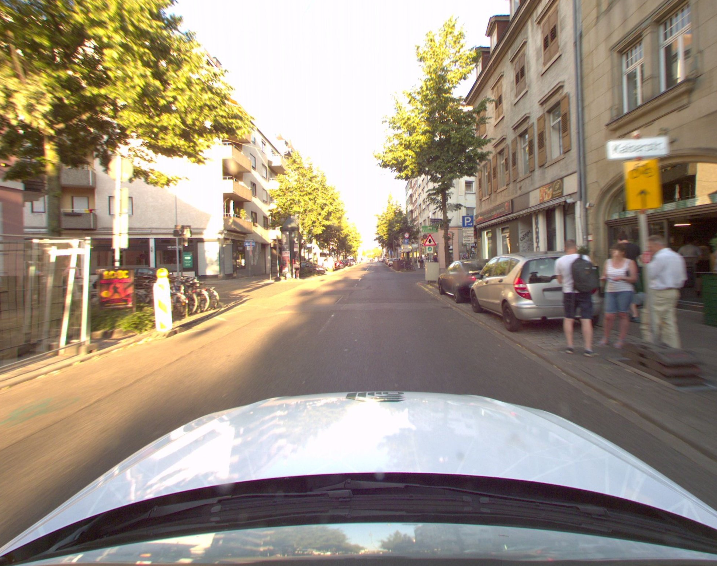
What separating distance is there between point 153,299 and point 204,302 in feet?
10.3

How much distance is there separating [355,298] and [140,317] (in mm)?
7374

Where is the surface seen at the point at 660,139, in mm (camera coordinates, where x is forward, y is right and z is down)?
(4194, 3795, -1775)

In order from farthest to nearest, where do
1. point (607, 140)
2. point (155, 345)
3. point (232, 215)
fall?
point (232, 215) → point (155, 345) → point (607, 140)

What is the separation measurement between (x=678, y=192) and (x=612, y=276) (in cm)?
967

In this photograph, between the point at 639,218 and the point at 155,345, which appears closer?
the point at 155,345

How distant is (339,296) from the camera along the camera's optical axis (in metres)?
14.8

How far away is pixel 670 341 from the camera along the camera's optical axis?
16.2 ft

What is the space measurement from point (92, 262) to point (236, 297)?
959 cm

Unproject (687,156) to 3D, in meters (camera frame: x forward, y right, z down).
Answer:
(7.78, 7.66, -2.91)

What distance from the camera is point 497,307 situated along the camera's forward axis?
8.06m

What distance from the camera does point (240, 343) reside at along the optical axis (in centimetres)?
697

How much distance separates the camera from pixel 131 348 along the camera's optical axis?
752cm

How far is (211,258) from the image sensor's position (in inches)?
1135

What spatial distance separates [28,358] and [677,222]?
16746 mm

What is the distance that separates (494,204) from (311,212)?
1765 cm

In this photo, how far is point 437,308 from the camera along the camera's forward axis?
36.4ft

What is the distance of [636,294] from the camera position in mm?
5405

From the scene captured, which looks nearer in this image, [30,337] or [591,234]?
[30,337]

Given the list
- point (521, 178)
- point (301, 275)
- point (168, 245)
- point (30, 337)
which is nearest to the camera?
point (30, 337)

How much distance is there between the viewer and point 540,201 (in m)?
14.4

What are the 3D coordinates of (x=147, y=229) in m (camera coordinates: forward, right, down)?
(26.94, -15.81, -4.06)

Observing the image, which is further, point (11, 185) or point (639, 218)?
point (11, 185)
